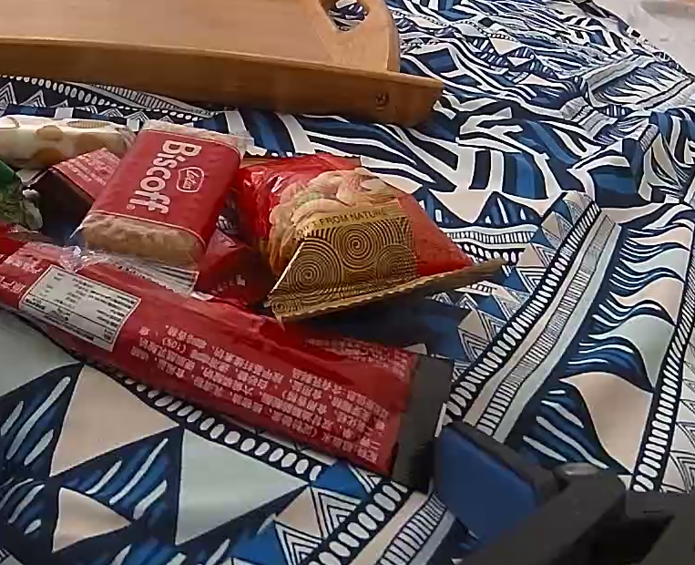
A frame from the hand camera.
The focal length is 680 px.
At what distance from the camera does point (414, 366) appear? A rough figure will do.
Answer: 173 mm
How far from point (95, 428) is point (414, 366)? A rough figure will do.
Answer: 80 mm
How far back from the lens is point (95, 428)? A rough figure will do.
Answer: 148 mm
